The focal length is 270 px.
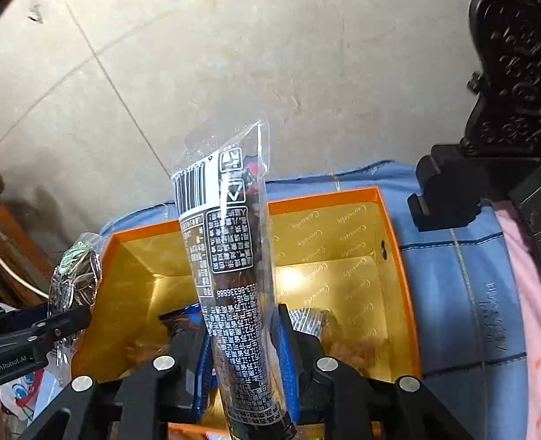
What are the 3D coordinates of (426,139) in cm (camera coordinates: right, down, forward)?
(22.6, -11.8, 33.7)

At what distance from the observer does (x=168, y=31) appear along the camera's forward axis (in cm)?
26.0

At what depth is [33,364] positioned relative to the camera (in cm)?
10.1

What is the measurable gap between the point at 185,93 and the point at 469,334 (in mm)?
458

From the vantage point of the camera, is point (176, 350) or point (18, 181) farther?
point (18, 181)

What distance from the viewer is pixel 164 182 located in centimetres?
45.5

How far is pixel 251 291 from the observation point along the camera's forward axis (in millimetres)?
92

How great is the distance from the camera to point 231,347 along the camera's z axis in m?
0.09

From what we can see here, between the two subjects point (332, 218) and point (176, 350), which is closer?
point (176, 350)

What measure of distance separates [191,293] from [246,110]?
0.26 metres

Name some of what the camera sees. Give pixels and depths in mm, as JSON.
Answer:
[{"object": "long dark snack tube", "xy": [232, 294], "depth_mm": 90}]

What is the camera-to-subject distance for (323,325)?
254 millimetres

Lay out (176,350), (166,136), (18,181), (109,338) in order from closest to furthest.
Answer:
(176,350) < (109,338) < (166,136) < (18,181)

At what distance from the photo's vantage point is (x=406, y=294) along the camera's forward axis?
0.18m

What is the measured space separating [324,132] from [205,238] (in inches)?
12.26

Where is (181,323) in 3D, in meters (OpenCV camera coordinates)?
(-0.115, 0.134, 0.325)

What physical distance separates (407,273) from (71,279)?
1.181 feet

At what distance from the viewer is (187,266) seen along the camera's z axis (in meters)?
0.38
